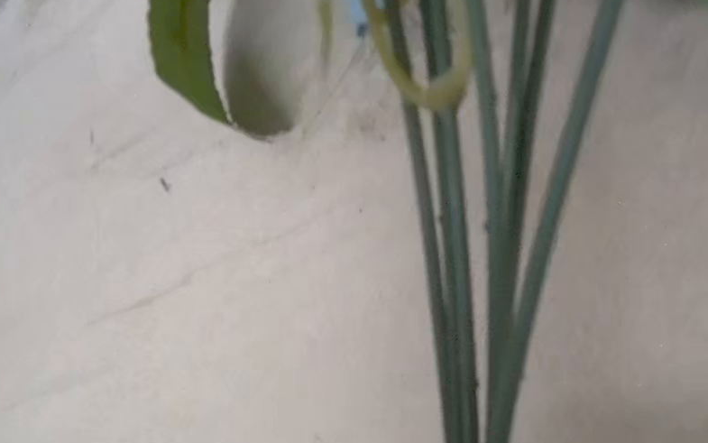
Input: Compared with pixel (114, 60), is pixel (628, 333) farther from the camera? (Y/N)
Output: N
Input: Quick one: depth of pixel (632, 400)? Give it in cm.
Output: 9.8 centimetres
Input: How far off is pixel (588, 220) from pixel (271, 210)? Give it in cm.
Output: 7.8 centimetres
Input: In this picture, how far from the camera is pixel (102, 189)? Give it in cm.
Output: 19.5 centimetres
Input: What distance separates pixel (271, 210) from the camera? Give it in cm.
Output: 15.8 centimetres
Input: what is distance of pixel (588, 220) to the camera
Give it in cm.
Output: 11.2 centimetres
